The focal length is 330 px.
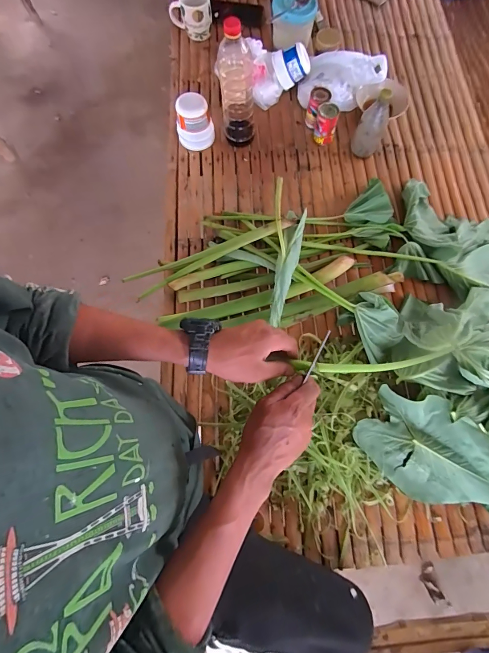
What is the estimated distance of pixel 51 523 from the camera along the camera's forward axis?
236mm

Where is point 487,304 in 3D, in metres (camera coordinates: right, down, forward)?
(0.524, -0.049, 0.672)

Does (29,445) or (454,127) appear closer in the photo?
(29,445)

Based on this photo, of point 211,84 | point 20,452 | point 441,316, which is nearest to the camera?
point 20,452

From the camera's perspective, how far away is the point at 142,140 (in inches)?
69.10

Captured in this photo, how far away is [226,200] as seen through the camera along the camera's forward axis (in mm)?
831

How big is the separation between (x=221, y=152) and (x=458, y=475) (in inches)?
35.80

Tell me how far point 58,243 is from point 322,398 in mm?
1698

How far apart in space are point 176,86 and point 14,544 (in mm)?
1062

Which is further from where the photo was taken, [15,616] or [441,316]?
[441,316]

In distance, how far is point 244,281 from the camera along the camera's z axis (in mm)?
739

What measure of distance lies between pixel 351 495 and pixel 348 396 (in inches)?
6.92

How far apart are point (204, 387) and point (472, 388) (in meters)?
0.526

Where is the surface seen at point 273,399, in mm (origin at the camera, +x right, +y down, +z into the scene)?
(40, 93, 437)

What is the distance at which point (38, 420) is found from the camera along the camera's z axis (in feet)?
0.806

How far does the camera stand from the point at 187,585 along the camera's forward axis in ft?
1.212

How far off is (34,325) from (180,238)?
0.459m

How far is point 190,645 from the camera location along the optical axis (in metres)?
0.349

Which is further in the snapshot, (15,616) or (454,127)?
(454,127)

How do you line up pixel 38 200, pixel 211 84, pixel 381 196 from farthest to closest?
pixel 38 200
pixel 211 84
pixel 381 196

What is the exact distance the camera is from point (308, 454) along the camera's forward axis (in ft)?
2.048

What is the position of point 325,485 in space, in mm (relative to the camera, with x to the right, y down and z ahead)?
(153, 290, 619)

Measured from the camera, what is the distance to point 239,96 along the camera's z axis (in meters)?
0.737
